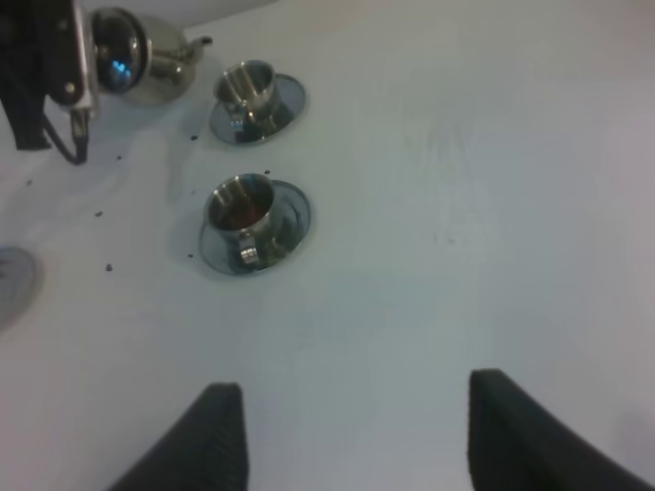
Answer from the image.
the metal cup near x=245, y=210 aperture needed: 0.049 m
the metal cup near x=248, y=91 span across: 0.050 m
